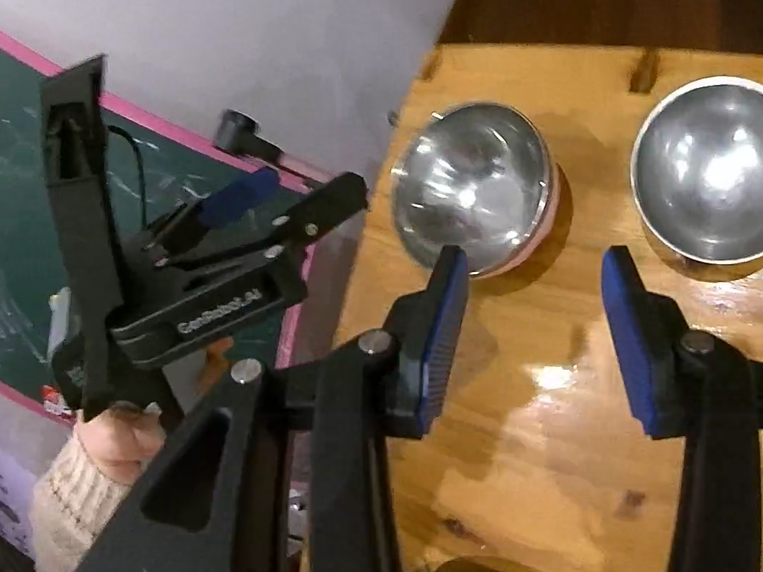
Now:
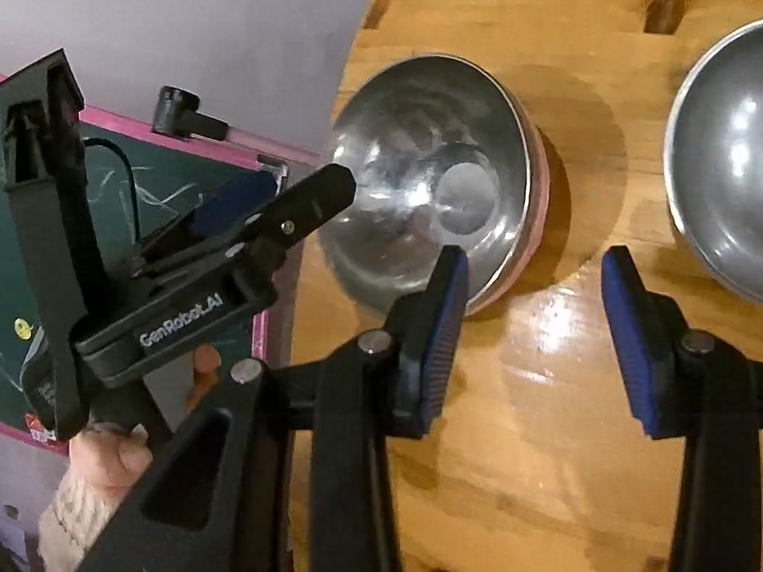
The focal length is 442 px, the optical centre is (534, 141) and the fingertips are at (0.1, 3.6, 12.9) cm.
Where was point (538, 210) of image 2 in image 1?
[547, 212]
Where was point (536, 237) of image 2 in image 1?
[544, 231]
